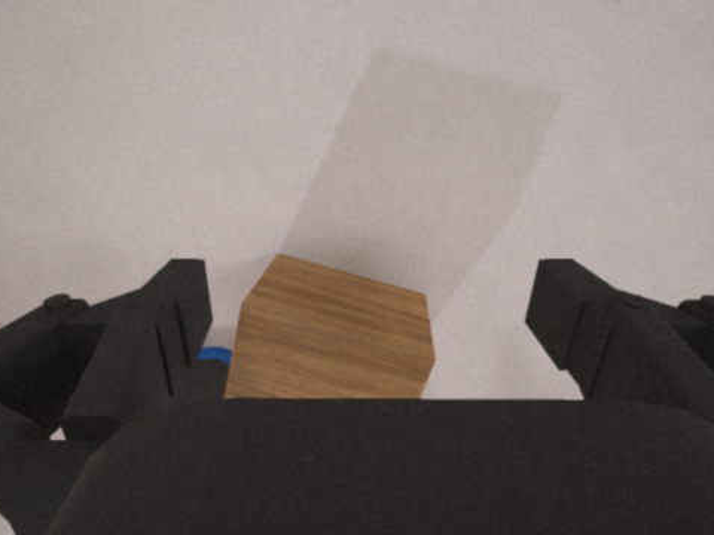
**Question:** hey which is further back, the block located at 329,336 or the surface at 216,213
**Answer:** the surface at 216,213

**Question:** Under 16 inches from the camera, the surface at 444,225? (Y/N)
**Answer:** Y

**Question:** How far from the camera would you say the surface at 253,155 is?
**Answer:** 6.4 inches

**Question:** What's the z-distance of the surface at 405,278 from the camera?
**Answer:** 7.0 inches

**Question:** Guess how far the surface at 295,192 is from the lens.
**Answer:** 6.6 inches

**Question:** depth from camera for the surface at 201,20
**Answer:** 5.8 inches

